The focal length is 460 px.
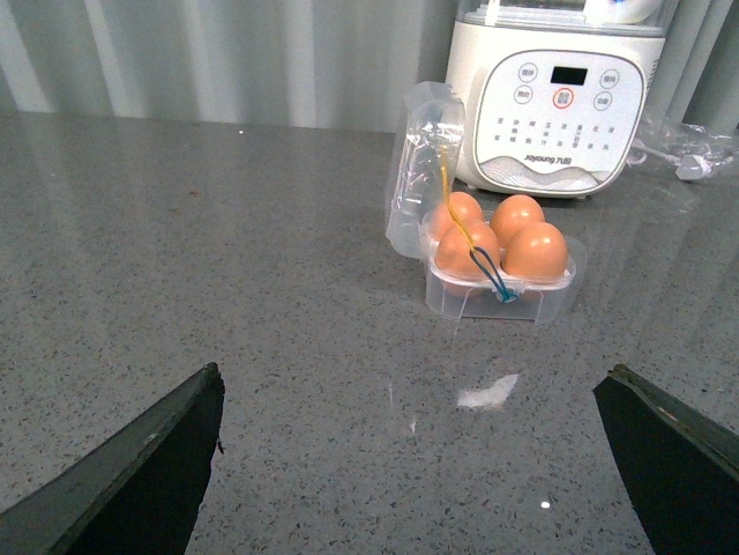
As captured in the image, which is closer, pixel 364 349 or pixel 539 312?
pixel 364 349

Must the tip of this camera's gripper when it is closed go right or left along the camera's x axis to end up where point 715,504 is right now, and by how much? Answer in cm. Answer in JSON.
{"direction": "right", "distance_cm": 4.6}

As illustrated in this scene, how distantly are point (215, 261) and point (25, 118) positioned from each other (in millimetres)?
578

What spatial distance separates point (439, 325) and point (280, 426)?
13.0cm

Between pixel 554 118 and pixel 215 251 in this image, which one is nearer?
pixel 215 251

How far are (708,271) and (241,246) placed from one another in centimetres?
40.9

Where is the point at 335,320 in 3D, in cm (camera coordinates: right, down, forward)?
(-2.3, 2.4, 31.1)

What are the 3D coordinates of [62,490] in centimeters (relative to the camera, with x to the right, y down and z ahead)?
(-4.3, 2.9, 6.4)

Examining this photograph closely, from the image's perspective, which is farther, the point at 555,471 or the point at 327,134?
the point at 327,134

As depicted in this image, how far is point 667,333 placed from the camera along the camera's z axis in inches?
12.60

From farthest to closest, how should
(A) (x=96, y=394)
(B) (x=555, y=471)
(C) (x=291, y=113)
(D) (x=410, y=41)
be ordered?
(C) (x=291, y=113)
(D) (x=410, y=41)
(A) (x=96, y=394)
(B) (x=555, y=471)

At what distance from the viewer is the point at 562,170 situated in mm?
468

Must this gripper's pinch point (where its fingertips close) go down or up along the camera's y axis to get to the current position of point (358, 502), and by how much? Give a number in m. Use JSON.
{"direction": "down", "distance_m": 0.074}

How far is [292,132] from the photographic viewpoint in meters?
0.72

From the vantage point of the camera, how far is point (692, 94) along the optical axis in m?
0.68

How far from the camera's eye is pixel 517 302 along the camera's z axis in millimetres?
310

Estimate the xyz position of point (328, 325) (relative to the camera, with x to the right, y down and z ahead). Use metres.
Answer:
(-0.027, 0.027, 0.307)

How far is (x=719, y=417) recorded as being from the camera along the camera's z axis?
0.26 meters

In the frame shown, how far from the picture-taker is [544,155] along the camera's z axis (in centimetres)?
46.1

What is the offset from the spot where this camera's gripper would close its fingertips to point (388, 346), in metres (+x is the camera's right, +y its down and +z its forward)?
(0.003, 0.018, 0.190)

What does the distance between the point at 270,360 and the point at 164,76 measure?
624mm

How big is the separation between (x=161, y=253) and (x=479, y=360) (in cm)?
26.7

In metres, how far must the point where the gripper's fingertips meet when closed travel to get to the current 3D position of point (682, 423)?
0.05

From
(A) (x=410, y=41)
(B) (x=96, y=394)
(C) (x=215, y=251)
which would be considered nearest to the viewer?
(B) (x=96, y=394)

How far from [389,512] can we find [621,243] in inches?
14.36

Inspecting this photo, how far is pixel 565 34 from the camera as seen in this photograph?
16.14 inches

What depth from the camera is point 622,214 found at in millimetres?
500
